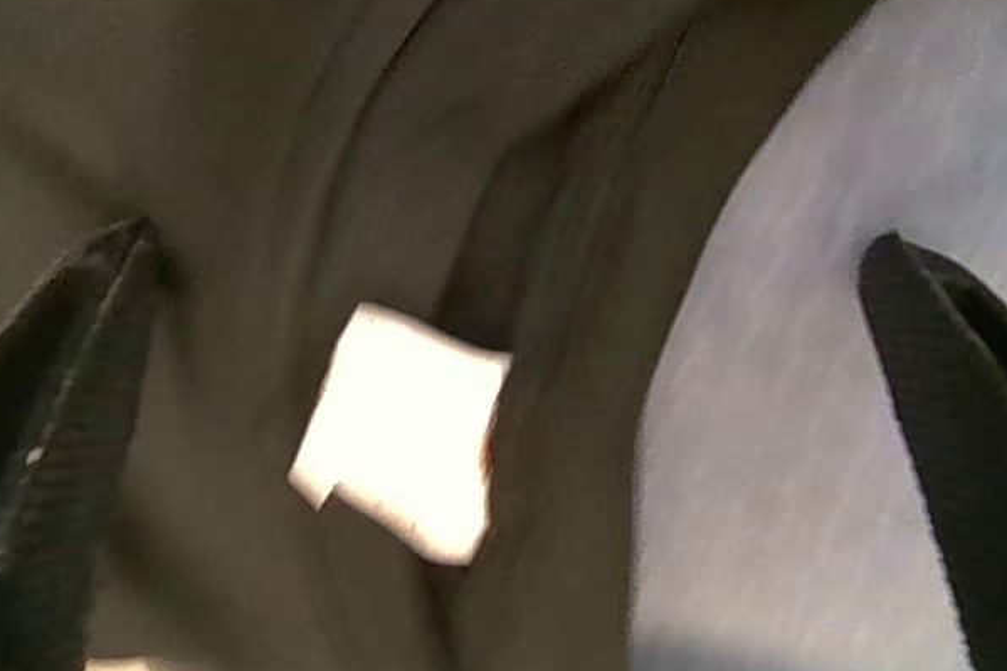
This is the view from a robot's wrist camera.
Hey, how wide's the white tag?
For the white tag, the width is 2 centimeters.

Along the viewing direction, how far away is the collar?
Along the camera's viewing axis, the collar is 10 centimeters out.

